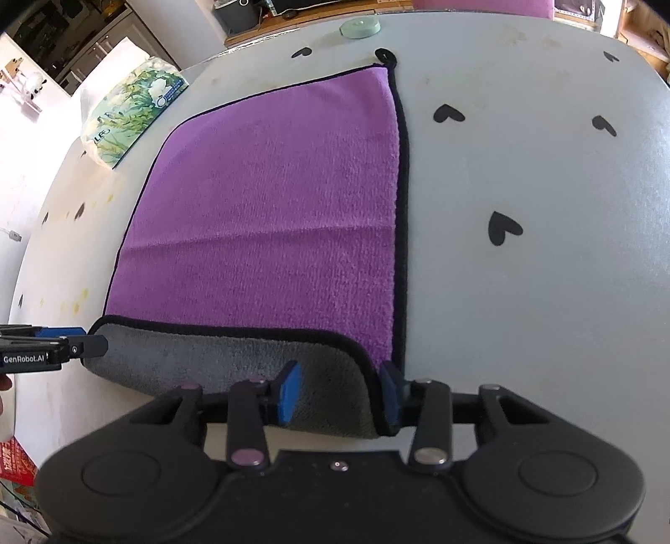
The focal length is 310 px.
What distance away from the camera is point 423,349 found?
17.2cm

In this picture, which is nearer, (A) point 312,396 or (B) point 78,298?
(A) point 312,396

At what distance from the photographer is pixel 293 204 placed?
22.1 centimetres

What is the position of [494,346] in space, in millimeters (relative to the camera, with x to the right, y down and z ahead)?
(87, 32, 161)

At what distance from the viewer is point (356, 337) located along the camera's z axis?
0.180 metres

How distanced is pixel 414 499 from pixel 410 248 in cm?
16.3

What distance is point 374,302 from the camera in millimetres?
184

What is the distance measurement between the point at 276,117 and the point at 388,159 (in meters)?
0.129

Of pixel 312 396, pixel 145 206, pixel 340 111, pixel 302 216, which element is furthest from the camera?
pixel 145 206

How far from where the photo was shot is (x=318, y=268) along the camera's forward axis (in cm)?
20.0

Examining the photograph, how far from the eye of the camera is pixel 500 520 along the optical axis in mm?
35

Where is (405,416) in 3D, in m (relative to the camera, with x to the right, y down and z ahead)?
(0.020, 0.040, 0.091)

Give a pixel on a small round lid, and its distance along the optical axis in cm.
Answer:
(359,29), 28.0 cm

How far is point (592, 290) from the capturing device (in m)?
0.151

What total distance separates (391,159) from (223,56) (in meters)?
0.389

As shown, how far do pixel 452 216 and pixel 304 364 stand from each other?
0.131 meters

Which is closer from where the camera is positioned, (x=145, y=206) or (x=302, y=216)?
(x=302, y=216)

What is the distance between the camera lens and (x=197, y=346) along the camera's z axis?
0.199 metres
